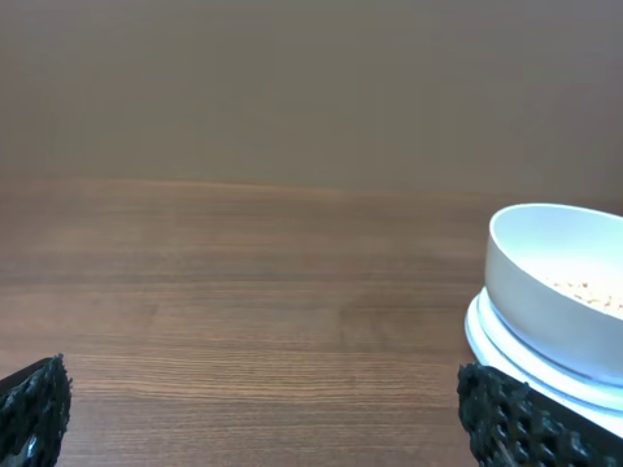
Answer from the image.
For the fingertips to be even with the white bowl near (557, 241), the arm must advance 0.257 meters.
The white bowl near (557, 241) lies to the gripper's right.
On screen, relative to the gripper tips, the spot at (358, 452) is lower.
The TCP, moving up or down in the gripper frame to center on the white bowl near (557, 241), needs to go 0.095 meters down.
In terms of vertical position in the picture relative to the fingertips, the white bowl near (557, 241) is further up.
